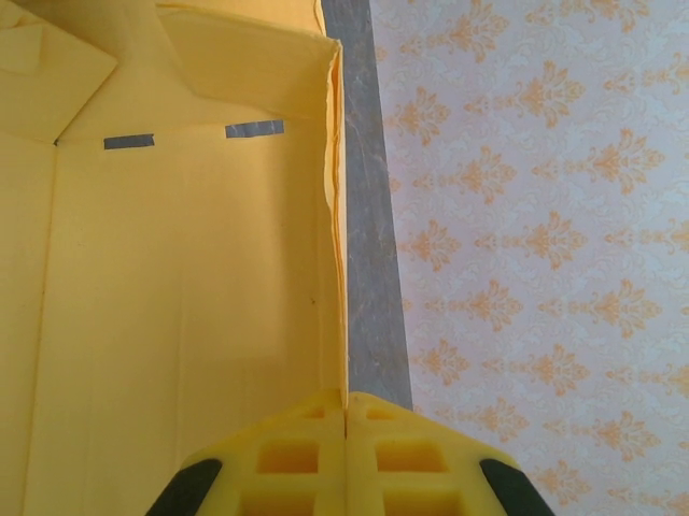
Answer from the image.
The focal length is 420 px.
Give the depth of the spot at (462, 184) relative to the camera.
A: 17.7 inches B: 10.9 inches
A
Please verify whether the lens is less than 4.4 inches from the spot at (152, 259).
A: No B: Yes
A
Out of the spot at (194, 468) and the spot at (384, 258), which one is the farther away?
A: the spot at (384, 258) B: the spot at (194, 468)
A
